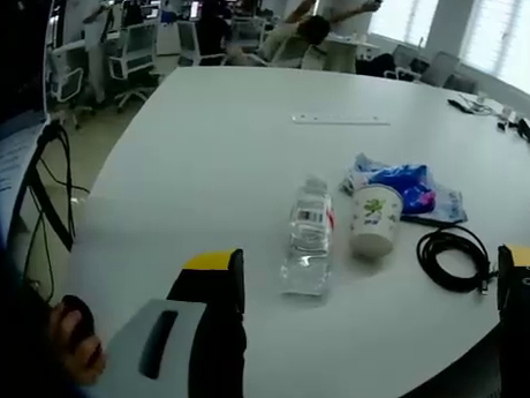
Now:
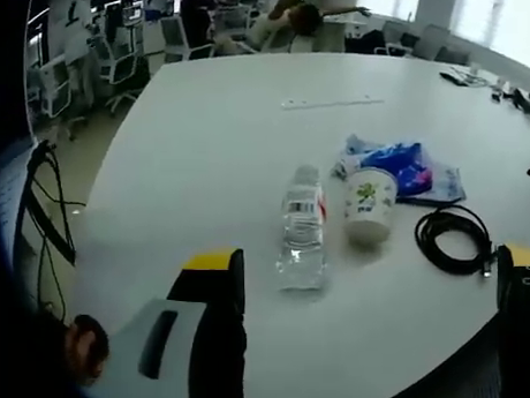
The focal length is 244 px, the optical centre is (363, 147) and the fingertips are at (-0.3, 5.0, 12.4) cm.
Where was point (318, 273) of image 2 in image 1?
[321, 281]
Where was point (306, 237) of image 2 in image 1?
[314, 244]
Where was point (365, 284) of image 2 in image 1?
[367, 294]
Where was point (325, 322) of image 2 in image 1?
[325, 328]
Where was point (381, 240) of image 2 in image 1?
[384, 254]
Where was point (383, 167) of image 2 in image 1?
[390, 185]
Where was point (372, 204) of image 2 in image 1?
[378, 218]
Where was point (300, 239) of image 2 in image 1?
[307, 245]
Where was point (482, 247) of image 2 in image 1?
[480, 267]
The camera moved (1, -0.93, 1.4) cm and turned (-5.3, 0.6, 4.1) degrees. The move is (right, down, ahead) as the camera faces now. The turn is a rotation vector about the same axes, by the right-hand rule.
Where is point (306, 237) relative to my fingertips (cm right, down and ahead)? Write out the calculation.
Same point in image 1: (314, 244)
Lens distortion: too large to triangulate
Estimated depth: about 25.0 cm
Right of the camera: about -6.3 cm
Down from the camera: about 9.8 cm
Offset = (right, down, depth) - fingertips = (-6.3, 9.8, 25.0) - (-0.3, 5.0, 12.4) = (-6.0, 4.8, 12.6) cm
Would the fingertips close on that exact spot? no
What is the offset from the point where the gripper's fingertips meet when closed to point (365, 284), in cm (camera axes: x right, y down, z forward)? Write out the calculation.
Same point in image 1: (367, 294)
Lens distortion: too large to triangulate
Estimated depth: about 24.7 cm
Right of the camera: about 0.2 cm
Down from the camera: about 15.5 cm
Offset = (right, down, depth) - fingertips = (0.2, 15.5, 24.7) - (-0.3, 5.0, 12.4) = (0.5, 10.5, 12.3) cm
Would the fingertips close on that exact spot? no
